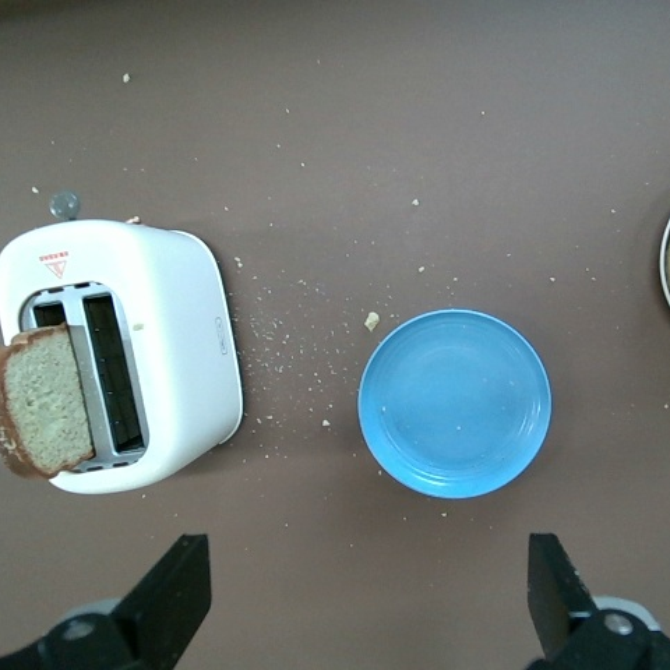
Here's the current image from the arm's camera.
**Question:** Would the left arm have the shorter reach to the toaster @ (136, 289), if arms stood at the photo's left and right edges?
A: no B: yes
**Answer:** B

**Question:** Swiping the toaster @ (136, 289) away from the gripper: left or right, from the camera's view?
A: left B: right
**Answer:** A

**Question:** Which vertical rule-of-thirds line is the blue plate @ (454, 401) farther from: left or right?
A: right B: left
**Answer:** B

